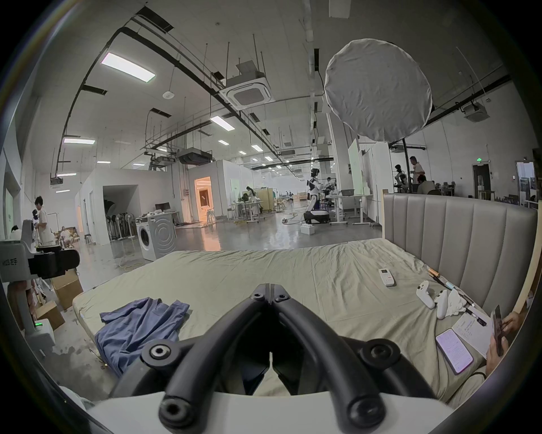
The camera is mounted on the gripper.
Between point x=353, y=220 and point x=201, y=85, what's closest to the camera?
The closer one is point x=201, y=85.

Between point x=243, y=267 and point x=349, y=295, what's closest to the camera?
The closer one is point x=349, y=295.

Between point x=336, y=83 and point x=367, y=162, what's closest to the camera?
The closer one is point x=336, y=83.

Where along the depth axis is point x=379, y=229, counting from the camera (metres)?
I'd estimate 2.72 m.

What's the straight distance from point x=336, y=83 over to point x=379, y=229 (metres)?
About 2.80 m, straight-line.

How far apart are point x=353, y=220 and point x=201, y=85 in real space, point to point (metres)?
Around 4.98 m.

